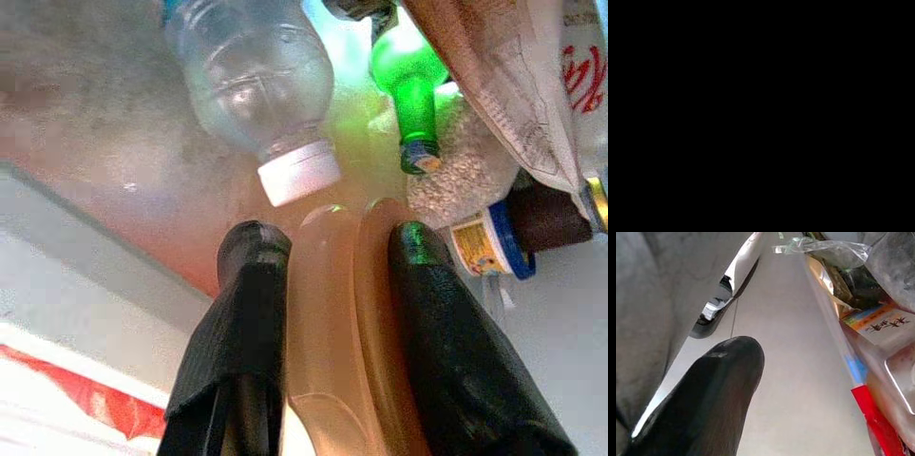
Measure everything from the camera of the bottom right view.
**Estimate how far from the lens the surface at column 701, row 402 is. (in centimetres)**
7.0

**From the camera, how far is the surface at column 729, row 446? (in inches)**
3.0

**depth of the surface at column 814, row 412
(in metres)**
0.612

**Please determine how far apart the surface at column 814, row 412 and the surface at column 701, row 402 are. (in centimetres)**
56.9

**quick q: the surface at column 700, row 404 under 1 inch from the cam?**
Nope.

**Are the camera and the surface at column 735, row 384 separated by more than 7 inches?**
Nope.

